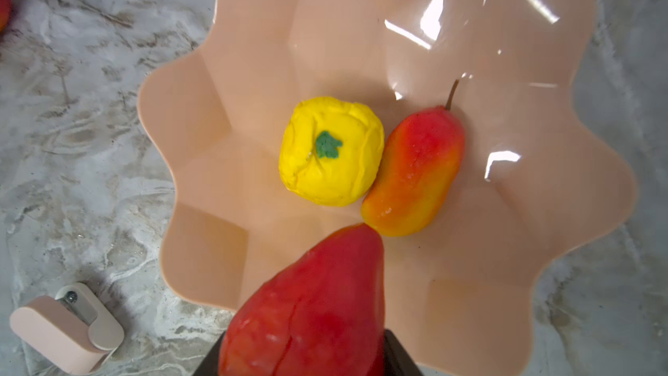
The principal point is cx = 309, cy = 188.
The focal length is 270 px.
Q1. Tell me the coordinates of the bumpy yellow citrus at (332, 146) in the camera's frame of reference, where the axes are x right, y down, z forward, in centimetres.
A1. (1.3, -2.1, 13.9)

